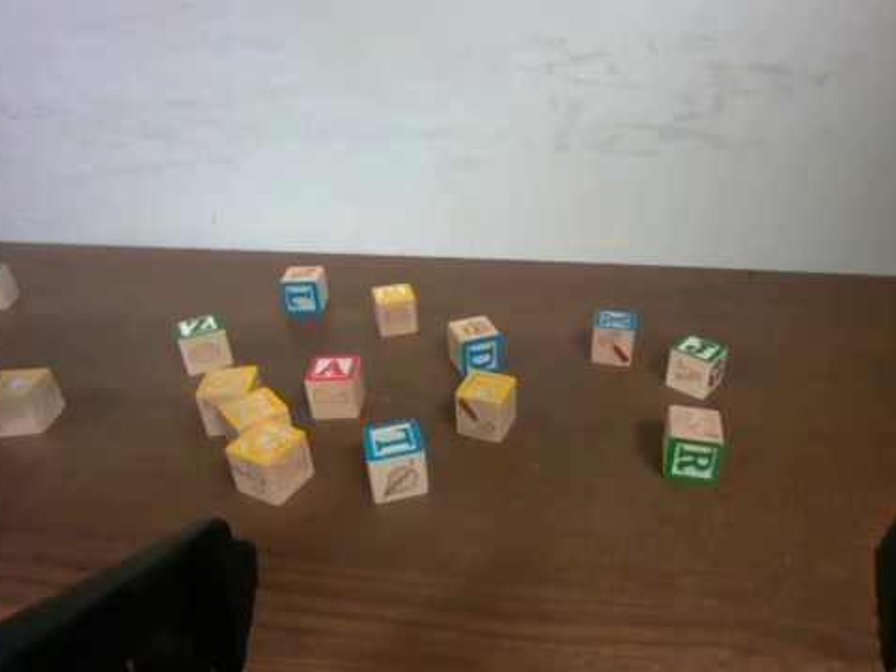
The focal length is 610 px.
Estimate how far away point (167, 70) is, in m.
0.55
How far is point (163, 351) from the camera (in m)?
0.46
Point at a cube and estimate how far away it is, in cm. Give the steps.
Position in the image: (331, 383)
Opposite edges: (334, 355), (334, 419)
Size in pixels = 419 - 355 = 64 px
Physical size ≈ 4.1 cm
Depth = focal length * physical size / size in pixels = 610 * 4.1 / 64 = 39.1 cm
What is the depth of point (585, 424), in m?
0.40
